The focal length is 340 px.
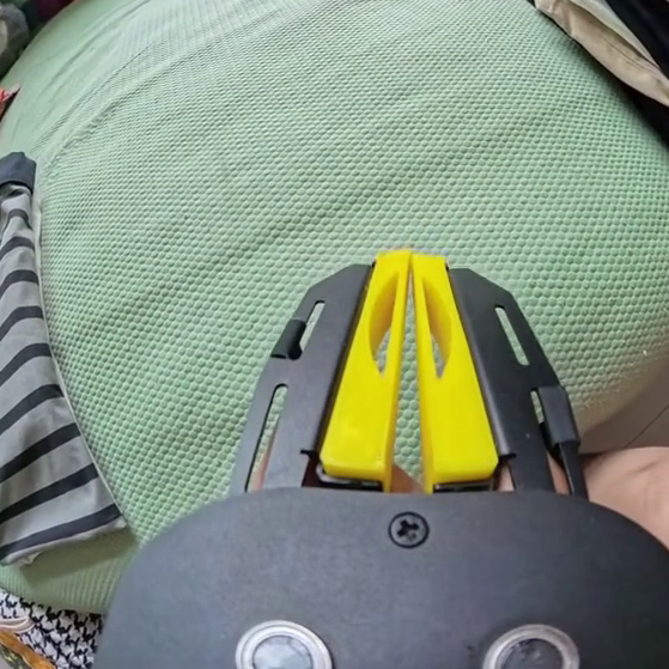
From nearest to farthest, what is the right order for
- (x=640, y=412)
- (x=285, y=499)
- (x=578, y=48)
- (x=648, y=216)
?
1. (x=285, y=499)
2. (x=648, y=216)
3. (x=578, y=48)
4. (x=640, y=412)

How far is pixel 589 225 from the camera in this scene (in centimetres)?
21.8

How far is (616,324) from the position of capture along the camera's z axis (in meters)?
0.209

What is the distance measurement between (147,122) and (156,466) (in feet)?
1.241

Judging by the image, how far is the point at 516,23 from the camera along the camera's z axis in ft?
0.853

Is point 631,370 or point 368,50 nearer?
point 631,370

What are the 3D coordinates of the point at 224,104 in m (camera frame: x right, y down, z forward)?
(-0.139, -0.248, 0.319)

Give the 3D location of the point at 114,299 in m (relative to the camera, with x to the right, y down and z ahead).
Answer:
(-0.217, -0.024, 0.299)

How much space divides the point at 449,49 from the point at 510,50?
0.075 meters

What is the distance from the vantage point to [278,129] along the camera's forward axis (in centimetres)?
29.7

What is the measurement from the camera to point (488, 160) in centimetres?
24.8

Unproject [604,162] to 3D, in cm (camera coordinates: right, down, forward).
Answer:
(25.2, -15.8, 21.9)

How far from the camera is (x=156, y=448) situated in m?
0.278

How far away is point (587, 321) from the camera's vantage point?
21.3 centimetres

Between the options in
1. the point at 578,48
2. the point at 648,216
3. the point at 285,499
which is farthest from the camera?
the point at 578,48

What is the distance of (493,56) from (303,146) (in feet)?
0.803

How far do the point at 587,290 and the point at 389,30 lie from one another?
15.04 inches

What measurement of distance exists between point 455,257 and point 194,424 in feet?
0.823

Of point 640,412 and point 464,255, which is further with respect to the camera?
point 640,412

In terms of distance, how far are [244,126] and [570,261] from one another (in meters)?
0.341

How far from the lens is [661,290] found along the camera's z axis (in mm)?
199

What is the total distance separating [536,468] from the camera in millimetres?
60

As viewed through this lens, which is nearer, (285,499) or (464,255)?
(285,499)
